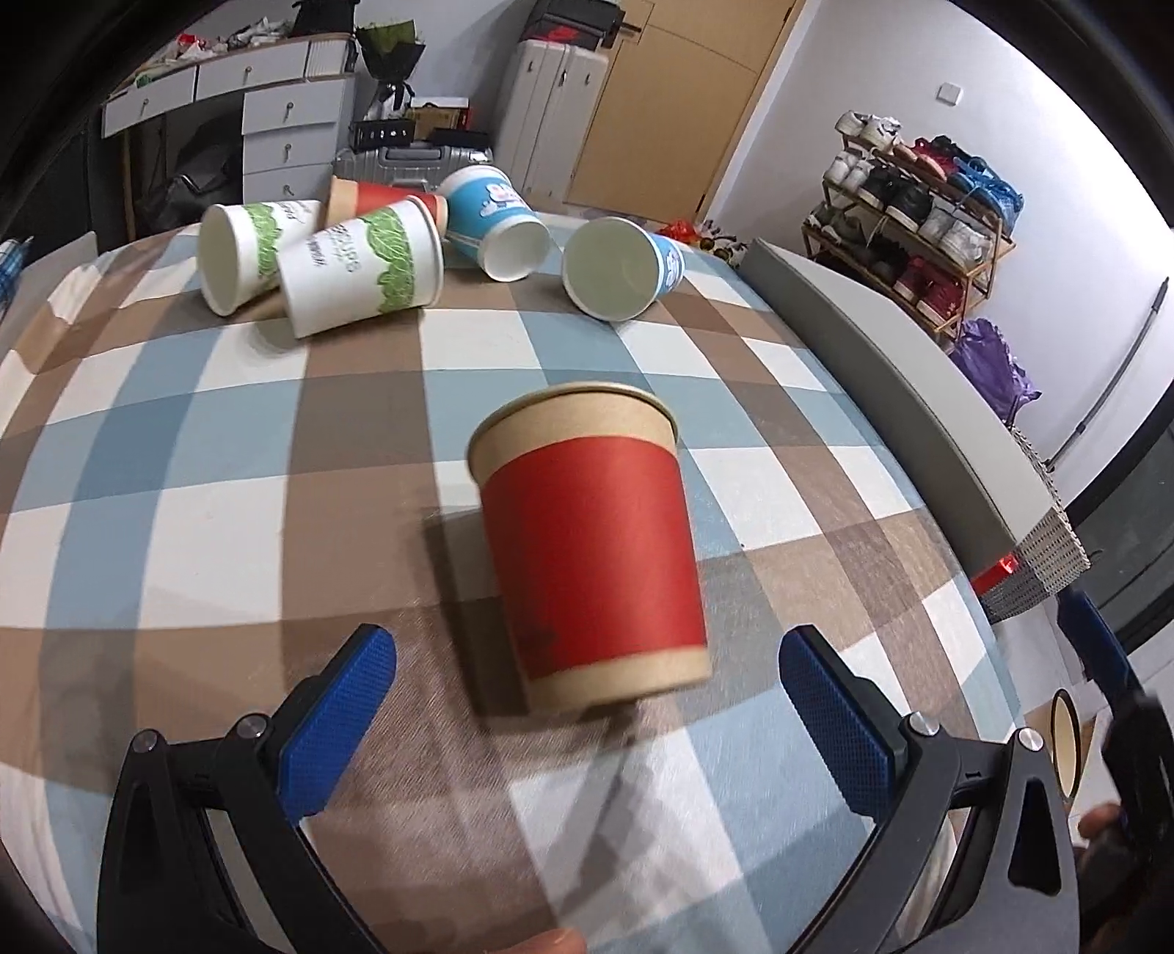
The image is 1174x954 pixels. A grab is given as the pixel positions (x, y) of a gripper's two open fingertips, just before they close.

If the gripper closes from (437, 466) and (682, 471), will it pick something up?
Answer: Yes

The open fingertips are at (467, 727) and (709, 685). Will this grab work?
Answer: No

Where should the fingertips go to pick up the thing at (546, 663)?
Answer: [[454, 569], [701, 565]]

